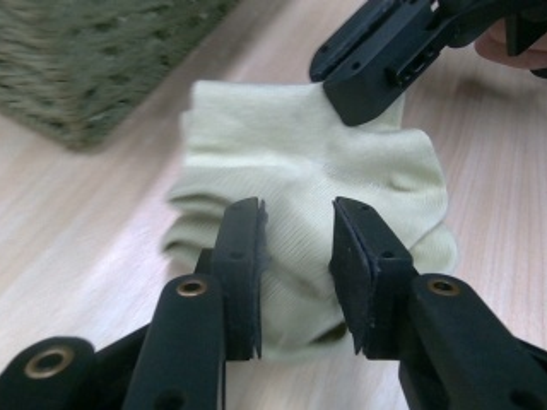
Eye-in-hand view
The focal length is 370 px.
Which lies at a shorter distance from the camera: the surface at (474, 67) or the surface at (308, 344)? Return JSON.
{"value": "surface at (308, 344)"}

Which lies at a shorter distance from the camera: the surface at (399, 41) or the surface at (491, 207)? Return JSON.
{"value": "surface at (399, 41)"}

Which lies at a shorter distance from the camera: the surface at (426, 17) or the surface at (518, 178)? Return JSON.
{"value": "surface at (426, 17)"}

What's the range from the camera to the surface at (113, 128) (cm)? Return JSON.
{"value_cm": 15.2}

Give the 3D distance separating the surface at (308, 344) and the surface at (113, 128). Give it in cm. Return JSON.
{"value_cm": 11.4}

distance from the surface at (491, 207) to the surface at (399, 41) (cm)? Return JSON.
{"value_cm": 10.6}

how far the surface at (474, 67) from the surface at (518, 178)
Give it in cm. Return JSON.
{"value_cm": 8.5}

